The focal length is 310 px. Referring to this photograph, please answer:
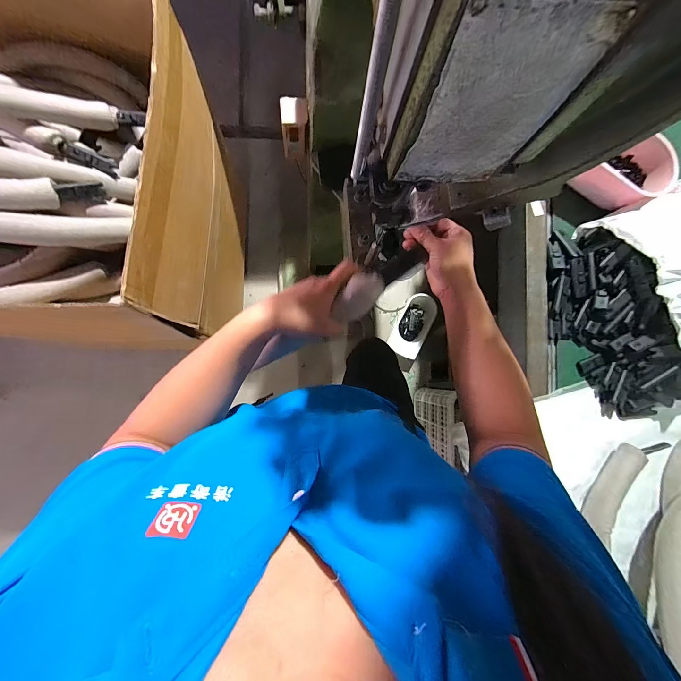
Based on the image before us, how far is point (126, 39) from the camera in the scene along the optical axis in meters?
0.725

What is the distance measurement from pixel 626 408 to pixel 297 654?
801mm

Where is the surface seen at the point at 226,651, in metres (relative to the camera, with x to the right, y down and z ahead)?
(-0.054, 0.147, 0.145)

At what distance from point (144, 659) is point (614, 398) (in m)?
0.840

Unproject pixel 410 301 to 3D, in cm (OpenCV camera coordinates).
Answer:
(34.0, -19.2, 149.3)

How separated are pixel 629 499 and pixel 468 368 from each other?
59.6 cm

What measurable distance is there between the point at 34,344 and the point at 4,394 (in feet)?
0.719

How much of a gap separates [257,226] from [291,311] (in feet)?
4.142

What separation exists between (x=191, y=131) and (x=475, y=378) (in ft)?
2.709

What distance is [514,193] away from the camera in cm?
26.4

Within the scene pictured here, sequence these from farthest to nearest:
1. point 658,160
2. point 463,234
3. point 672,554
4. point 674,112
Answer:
point 658,160, point 672,554, point 463,234, point 674,112

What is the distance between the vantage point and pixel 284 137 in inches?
23.94

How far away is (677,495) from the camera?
632 mm

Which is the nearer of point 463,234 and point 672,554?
point 463,234

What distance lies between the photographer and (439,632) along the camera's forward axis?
140mm

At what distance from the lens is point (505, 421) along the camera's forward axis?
36.6 cm

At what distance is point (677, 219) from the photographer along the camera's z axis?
609mm

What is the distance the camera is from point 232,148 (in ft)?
4.674

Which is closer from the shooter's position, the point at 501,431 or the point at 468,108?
the point at 468,108

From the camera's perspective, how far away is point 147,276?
58.6 centimetres

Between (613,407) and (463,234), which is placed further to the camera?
(613,407)

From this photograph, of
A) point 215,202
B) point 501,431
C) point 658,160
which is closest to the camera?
point 501,431

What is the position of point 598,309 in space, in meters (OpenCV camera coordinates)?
(0.535, -0.064, 0.637)
